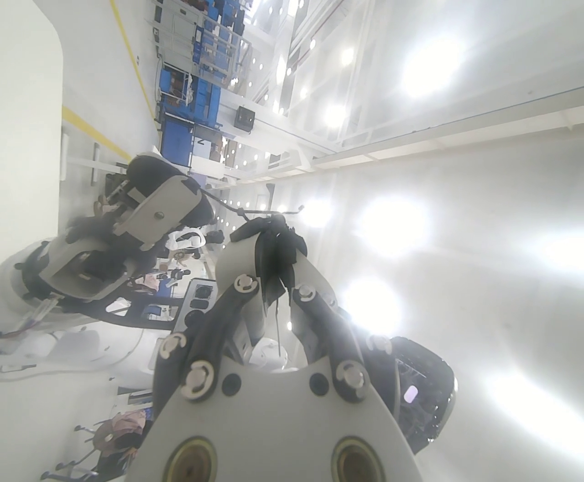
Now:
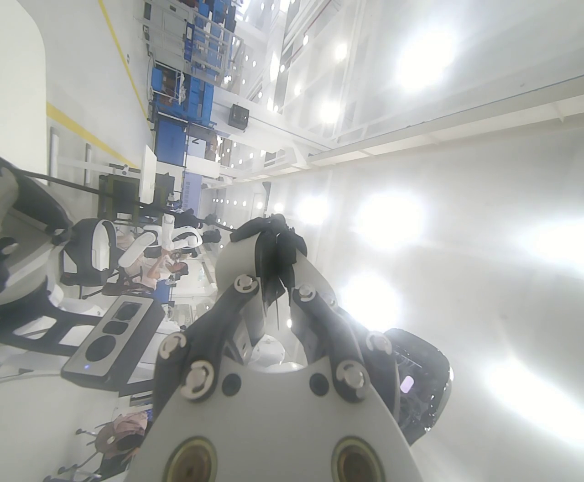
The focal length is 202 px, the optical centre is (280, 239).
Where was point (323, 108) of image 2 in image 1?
[328, 111]
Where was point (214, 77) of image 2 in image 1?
[221, 79]
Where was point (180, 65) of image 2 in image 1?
[189, 67]
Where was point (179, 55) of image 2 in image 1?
[188, 58]
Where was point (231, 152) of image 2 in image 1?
[235, 153]
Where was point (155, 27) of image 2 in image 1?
[165, 29]
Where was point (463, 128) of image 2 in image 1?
[469, 134]
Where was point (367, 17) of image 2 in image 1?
[375, 22]
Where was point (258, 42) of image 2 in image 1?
[266, 45]
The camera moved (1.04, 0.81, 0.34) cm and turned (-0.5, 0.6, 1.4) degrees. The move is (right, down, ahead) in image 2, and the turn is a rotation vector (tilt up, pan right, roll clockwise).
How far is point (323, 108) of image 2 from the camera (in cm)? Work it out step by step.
Same point in image 1: (328, 111)
Lens distortion: small
Corrected for the turn = (328, 111) rotated by (0.5, -0.6, -1.4) degrees = (323, 108)
Disparity in x = 323 − 323 = 0 px, too small to triangulate
Estimated depth ≈ 711.5 cm
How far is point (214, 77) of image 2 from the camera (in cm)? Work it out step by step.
Same point in image 1: (221, 79)
Lens distortion: small
Corrected for the turn = (221, 79) rotated by (0.5, -0.6, -1.4) degrees = (214, 77)
Disparity in x = 214 − 214 = 0 px, too small to triangulate
Estimated depth ≈ 541.2 cm
